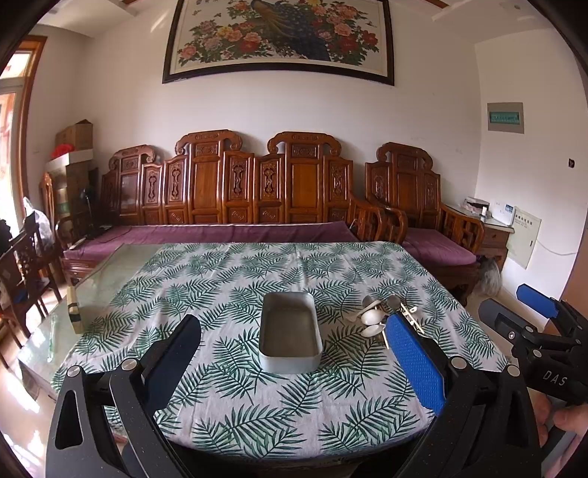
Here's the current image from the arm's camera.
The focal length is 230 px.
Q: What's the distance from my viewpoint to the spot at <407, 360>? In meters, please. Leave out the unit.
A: 0.086
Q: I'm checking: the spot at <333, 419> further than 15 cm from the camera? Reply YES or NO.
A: YES
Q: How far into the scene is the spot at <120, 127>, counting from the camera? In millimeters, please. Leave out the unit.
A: 1366
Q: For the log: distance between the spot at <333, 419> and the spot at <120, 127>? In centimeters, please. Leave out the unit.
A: 226.4
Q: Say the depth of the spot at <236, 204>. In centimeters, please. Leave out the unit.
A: 155.9
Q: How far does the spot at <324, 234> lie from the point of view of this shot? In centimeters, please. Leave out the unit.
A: 140.4
